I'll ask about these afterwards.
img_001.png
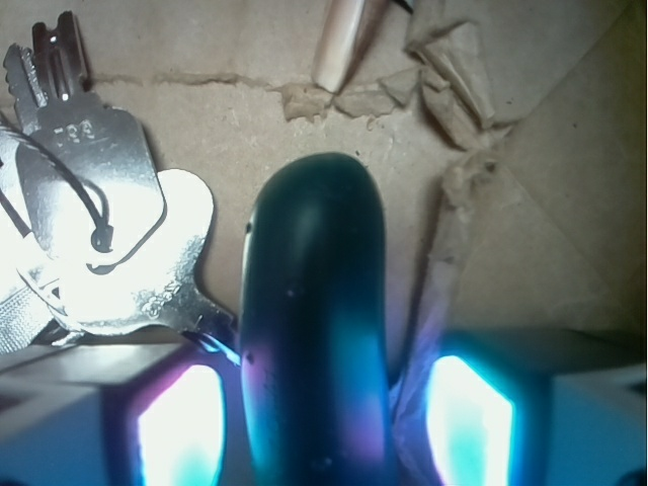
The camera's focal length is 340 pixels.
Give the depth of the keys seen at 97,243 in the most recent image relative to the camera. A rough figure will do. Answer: 0.06 m
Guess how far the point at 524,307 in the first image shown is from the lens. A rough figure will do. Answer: 0.06 m
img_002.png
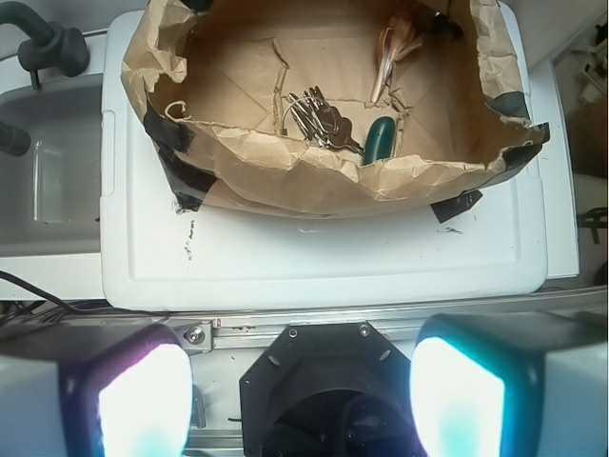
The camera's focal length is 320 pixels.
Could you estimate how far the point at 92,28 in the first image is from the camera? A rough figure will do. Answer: 0.06 m
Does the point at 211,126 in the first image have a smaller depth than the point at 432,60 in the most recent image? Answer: yes
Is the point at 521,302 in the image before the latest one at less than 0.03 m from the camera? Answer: no
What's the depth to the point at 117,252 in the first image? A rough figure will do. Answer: 0.06 m
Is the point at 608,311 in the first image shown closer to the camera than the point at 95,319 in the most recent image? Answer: yes
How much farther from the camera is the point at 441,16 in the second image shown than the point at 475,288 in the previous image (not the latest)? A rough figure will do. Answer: 0.18 m
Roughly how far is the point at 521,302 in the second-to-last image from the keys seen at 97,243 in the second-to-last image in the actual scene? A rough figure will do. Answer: 0.08 m
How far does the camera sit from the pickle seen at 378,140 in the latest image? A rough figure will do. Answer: 0.27 m
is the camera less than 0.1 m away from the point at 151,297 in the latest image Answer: no
